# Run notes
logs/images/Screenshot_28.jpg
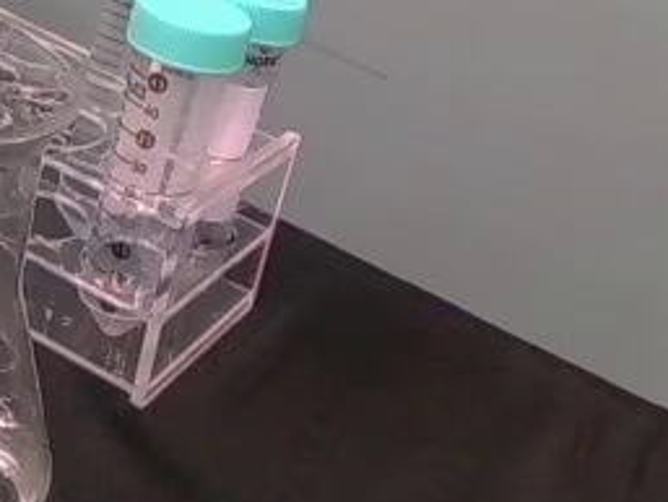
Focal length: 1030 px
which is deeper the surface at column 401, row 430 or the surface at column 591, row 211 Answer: The surface at column 591, row 211 sits farther back.
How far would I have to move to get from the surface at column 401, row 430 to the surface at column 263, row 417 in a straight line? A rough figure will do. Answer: Approximately 49 mm.
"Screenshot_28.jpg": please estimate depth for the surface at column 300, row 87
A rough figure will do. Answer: About 747 mm.
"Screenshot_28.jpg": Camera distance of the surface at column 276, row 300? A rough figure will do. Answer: 400 mm from the camera.
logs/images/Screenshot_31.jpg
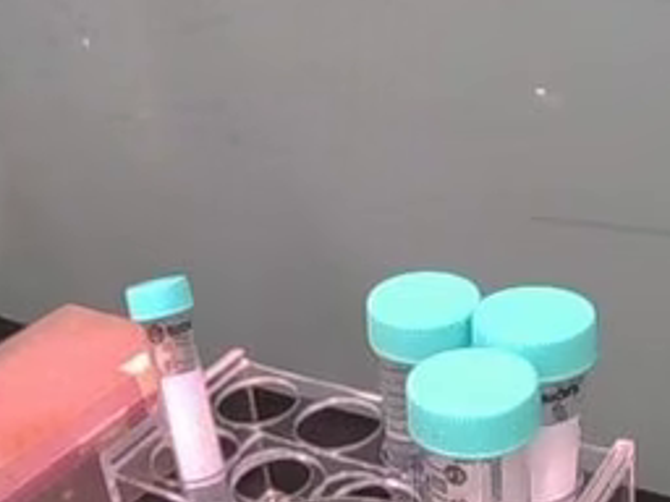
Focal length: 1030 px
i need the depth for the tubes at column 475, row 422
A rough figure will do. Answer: About 254 mm.
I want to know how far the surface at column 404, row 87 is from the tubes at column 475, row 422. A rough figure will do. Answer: I get 496 mm.
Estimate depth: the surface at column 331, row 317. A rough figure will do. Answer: Around 865 mm.
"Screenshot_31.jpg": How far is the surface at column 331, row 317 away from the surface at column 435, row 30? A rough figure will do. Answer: It comes to 275 mm.
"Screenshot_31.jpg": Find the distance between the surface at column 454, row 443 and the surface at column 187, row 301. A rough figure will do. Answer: Roughly 118 mm in a straight line.
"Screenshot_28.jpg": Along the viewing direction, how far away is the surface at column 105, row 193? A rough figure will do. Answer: 316 mm or so.
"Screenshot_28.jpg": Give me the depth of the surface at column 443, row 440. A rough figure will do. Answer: The camera is 363 mm from the surface at column 443, row 440.
